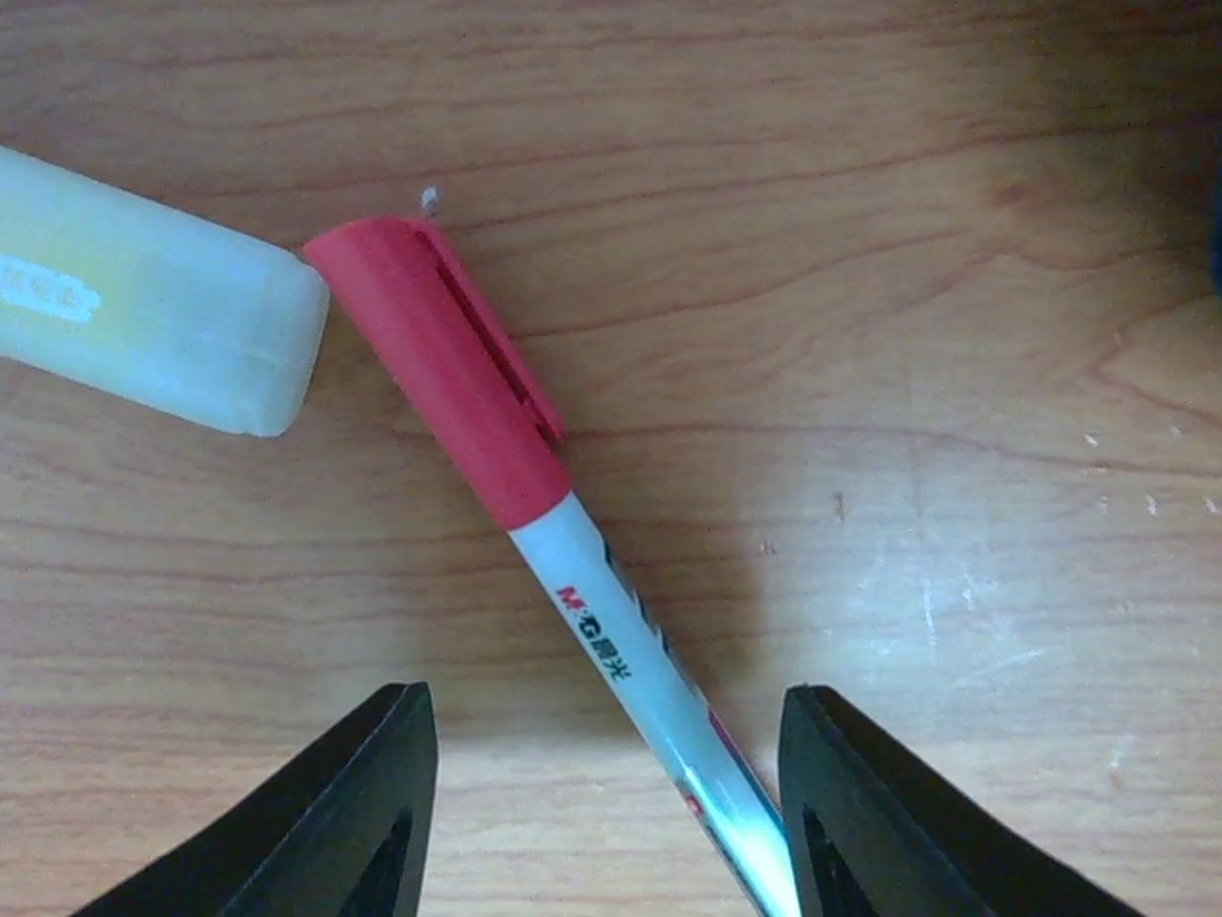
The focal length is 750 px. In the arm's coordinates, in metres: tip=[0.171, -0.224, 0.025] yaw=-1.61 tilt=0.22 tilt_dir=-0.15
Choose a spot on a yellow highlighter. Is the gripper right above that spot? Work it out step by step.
Yellow highlighter: pixel (176, 314)
Spot straight below the gripper: (608, 715)
Gap right in the image ≈ -0.049 m
Gap up in the image ≈ 0.053 m
Image right, in the arm's axes = (cos(yaw), sin(yaw)) = (cos(-1.61), sin(-1.61)) = (-0.039, -0.999)
Image up, in the arm's axes = (-sin(yaw), cos(yaw)) = (0.999, -0.039)
Move = gap right × image right + gap up × image up = -0.049 × (-0.039, -0.999) + 0.053 × (0.999, -0.039) = (0.055, 0.047) m
Goal = tip + move = (0.171, -0.224) + (0.055, 0.047) = (0.226, -0.177) m
Length of the move = √(0.055² + 0.047²) = 0.072 m
Lined up (within 0.02 m)? 0.072 ≥ 0.02, so no
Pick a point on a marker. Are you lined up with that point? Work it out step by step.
Marker: pixel (392, 268)
Spot straight below the gripper: (608, 715)
Gap right in the image ≈ -0.024 m
Gap up in the image ≈ 0.058 m
Image right, in the arm's axes = (cos(yaw), sin(yaw)) = (cos(-1.61), sin(-1.61)) = (-0.039, -0.999)
Image up, in the arm's axes = (-sin(yaw), cos(yaw)) = (0.999, -0.039)
Move = gap right × image right + gap up × image up = -0.024 × (-0.039, -0.999) + 0.058 × (0.999, -0.039) = (0.059, 0.022) m
Goal = tip + move = (0.171, -0.224) + (0.059, 0.022) = (0.230, -0.202) m
Length of the move = √(0.059² + 0.022²) = 0.063 m
Lined up (within 0.02 m)? 0.063 ≥ 0.02, so no
